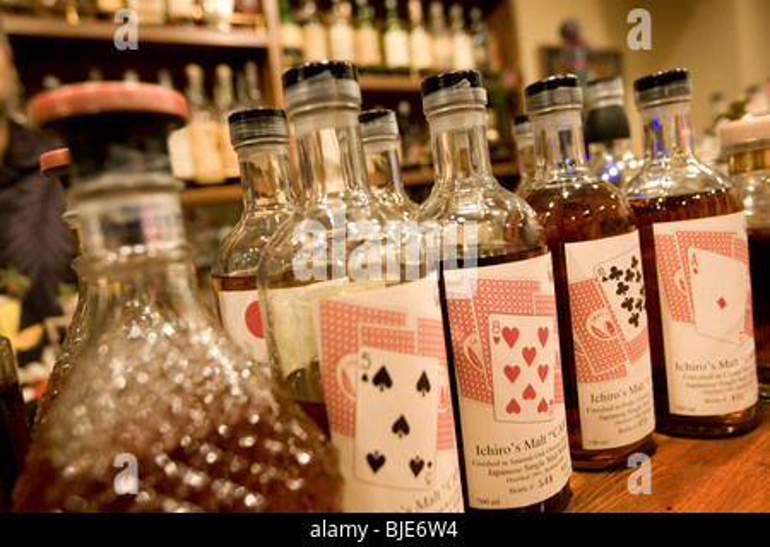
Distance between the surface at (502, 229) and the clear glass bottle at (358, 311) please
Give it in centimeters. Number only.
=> 11
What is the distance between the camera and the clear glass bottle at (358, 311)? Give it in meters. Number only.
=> 0.35
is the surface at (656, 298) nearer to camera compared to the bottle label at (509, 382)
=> No
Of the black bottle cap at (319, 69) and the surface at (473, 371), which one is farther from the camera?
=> surface at (473, 371)
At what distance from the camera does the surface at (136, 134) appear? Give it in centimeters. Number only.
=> 32
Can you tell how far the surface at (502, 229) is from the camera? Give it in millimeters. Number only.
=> 420
